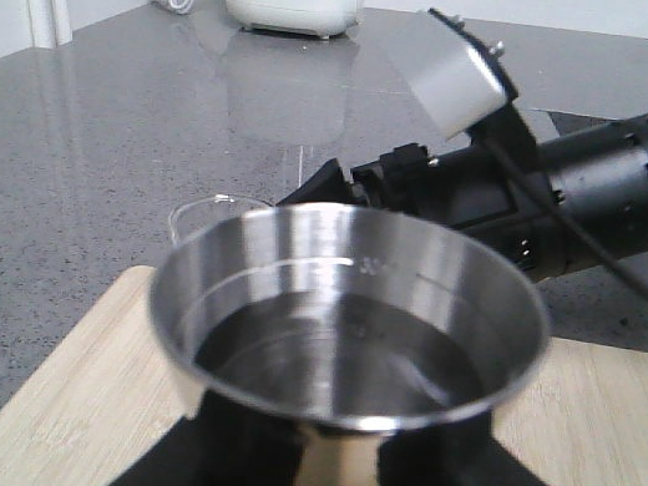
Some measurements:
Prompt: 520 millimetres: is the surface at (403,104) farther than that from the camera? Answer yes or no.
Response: Yes.

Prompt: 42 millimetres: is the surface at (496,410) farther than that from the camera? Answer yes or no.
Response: Yes.

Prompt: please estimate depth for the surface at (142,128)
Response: 552 millimetres.

